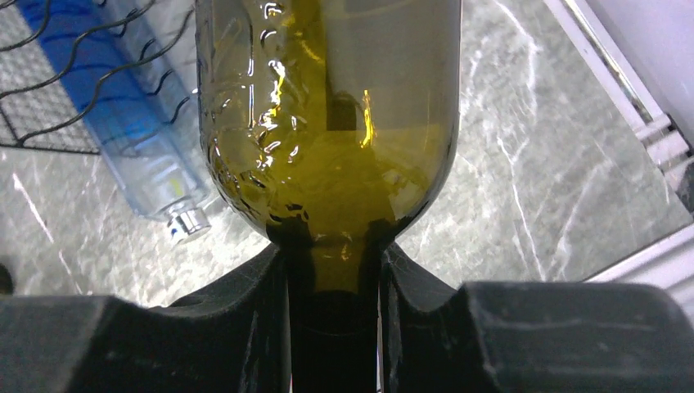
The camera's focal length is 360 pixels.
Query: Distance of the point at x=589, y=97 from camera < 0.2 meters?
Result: No.
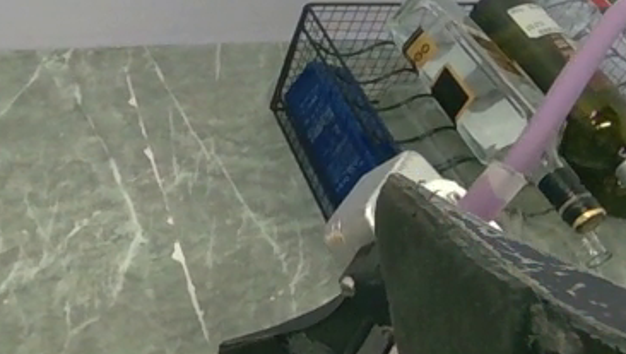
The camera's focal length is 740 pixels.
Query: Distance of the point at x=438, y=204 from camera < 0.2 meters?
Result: Yes.
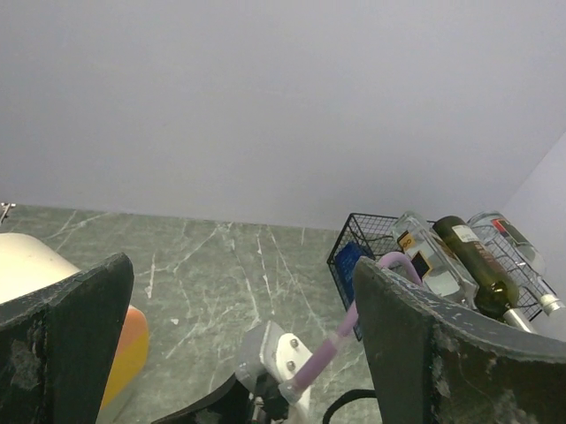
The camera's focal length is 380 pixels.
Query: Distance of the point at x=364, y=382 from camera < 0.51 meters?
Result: No.
